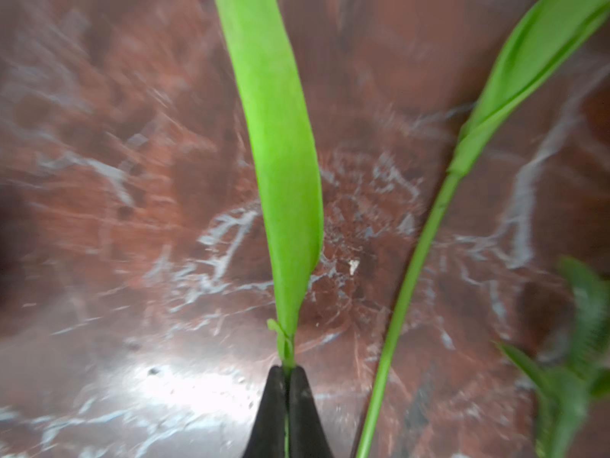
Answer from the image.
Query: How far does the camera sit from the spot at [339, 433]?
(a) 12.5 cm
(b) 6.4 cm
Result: (a) 12.5 cm
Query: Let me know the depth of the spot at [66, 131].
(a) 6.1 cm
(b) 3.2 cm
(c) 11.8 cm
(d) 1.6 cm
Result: (c) 11.8 cm
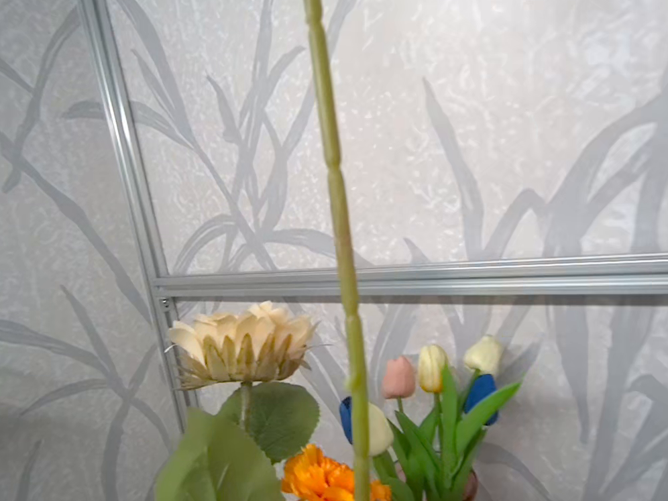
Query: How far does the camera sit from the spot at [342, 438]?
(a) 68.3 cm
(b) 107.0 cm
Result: (a) 68.3 cm
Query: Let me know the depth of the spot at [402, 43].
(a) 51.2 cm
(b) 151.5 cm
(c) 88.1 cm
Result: (a) 51.2 cm
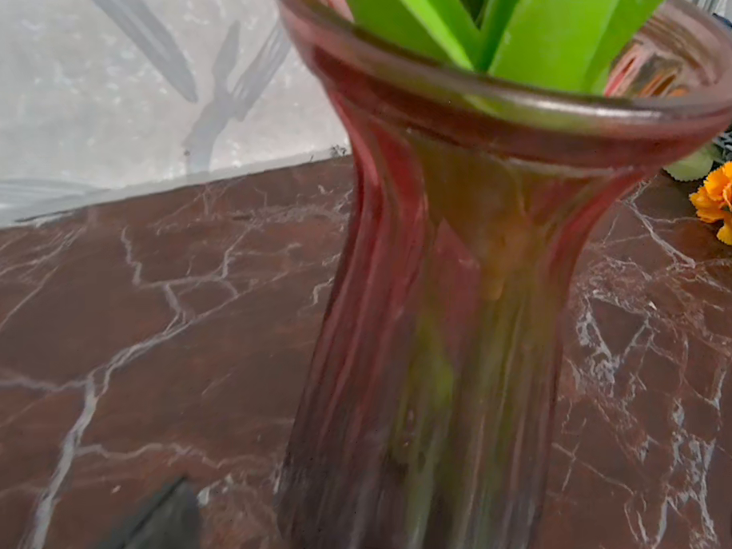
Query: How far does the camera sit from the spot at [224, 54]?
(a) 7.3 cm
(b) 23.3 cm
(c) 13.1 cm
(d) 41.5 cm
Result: (d) 41.5 cm
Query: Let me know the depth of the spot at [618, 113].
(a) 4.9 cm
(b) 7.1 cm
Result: (b) 7.1 cm
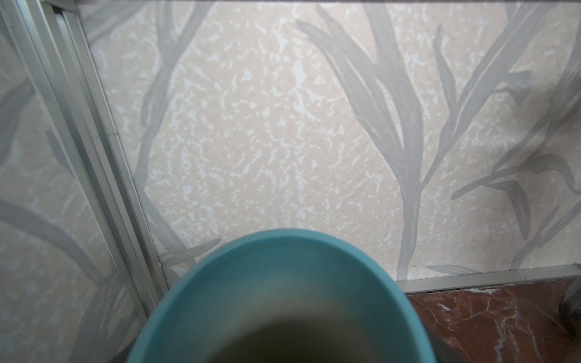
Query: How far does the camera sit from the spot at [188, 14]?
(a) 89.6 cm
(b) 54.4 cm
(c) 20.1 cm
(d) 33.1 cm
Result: (c) 20.1 cm
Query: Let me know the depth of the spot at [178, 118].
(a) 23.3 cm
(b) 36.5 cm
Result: (a) 23.3 cm
